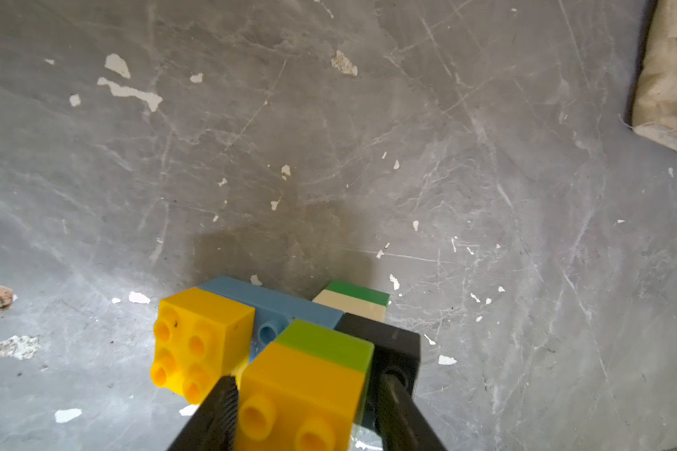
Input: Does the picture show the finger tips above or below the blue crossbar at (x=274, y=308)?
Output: below
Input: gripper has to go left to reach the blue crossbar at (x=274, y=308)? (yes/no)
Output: yes
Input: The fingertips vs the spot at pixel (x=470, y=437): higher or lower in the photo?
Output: higher
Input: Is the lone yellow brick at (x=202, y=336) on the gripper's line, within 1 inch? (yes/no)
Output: no
